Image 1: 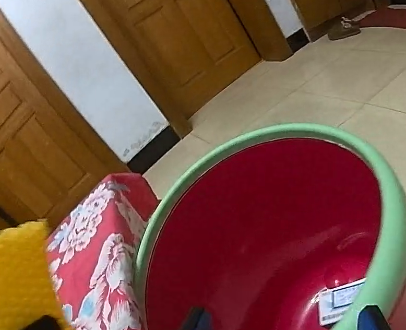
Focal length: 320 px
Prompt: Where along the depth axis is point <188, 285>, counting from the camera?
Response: 0.32 m, roughly.

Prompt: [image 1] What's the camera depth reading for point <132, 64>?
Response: It's roughly 1.78 m from the lens.

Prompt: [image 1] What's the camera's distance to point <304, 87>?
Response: About 1.62 m.

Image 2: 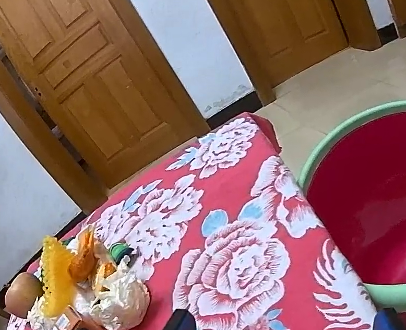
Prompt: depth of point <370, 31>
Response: The depth is 1.89 m.

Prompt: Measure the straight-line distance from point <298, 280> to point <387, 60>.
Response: Close to 1.98 m.

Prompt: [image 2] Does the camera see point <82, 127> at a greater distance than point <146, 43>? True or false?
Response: true

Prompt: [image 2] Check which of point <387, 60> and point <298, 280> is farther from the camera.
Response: I'd go with point <387, 60>.

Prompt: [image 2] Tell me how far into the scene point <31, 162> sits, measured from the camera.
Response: 1.84 m from the camera.

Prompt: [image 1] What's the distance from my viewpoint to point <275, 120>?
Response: About 1.51 m from the camera.

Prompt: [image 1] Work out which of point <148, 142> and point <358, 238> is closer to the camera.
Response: It's point <358, 238>.

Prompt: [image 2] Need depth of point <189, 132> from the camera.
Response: 2.18 m, roughly.

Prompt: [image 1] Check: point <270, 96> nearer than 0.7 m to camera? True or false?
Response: false

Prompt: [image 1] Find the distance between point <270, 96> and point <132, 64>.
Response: Approximately 0.82 m.

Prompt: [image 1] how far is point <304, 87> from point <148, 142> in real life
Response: Approximately 0.96 m.

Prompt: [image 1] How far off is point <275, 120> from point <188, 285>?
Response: Around 1.28 m, point to point.

